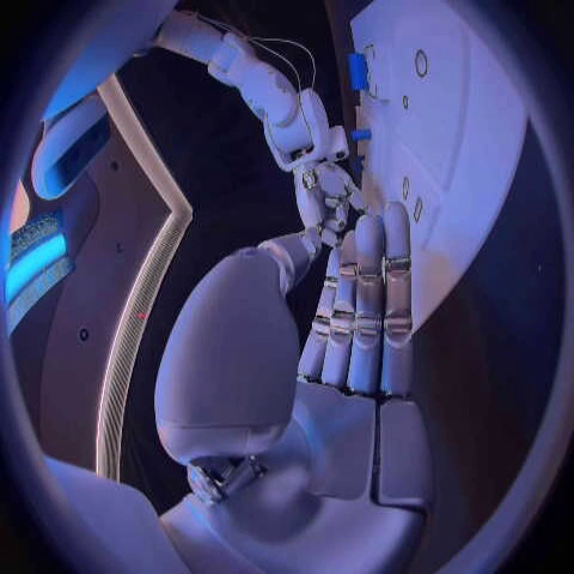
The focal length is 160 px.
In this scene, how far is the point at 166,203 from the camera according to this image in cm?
137.7

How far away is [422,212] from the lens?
135 mm

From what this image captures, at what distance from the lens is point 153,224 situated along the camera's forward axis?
1247mm

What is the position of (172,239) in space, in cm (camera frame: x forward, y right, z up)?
(131.1, -113.7, 36.8)

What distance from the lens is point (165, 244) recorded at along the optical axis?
125.6 cm

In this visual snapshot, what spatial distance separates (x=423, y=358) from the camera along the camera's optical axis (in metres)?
0.163

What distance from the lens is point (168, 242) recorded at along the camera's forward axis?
4.180ft

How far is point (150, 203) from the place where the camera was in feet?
4.050

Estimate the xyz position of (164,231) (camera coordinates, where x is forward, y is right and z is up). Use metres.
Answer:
(1.266, -1.220, 0.433)

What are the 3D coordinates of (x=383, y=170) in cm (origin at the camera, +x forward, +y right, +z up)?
(22.6, 15.8, 16.0)

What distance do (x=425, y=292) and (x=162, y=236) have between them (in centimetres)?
180.3

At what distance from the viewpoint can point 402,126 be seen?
0.129m

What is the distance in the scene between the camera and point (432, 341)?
0.144 metres

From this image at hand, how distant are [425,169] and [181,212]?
6.343 feet
